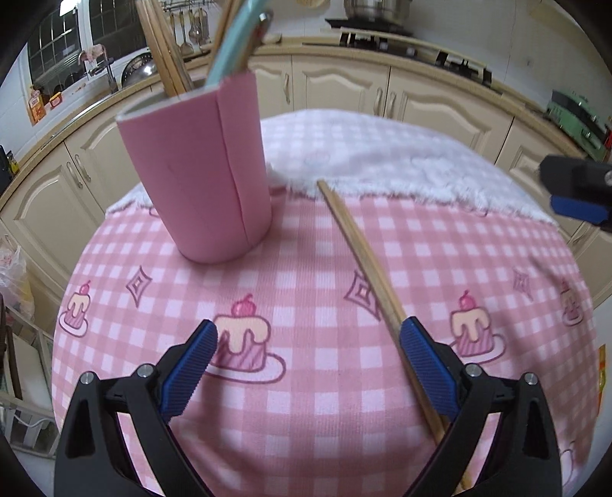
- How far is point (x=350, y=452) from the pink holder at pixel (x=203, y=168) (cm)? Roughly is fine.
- That's roughly 16 cm.
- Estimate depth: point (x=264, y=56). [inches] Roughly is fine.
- Somewhere near 29 in.
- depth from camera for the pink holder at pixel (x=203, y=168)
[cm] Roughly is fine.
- Estimated at 10 cm.
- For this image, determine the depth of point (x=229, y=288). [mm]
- I'd say 141 mm.
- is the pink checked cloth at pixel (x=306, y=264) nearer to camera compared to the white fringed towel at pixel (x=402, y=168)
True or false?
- True.
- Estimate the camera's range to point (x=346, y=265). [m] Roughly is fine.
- Roughly 0.15 m from the viewpoint.
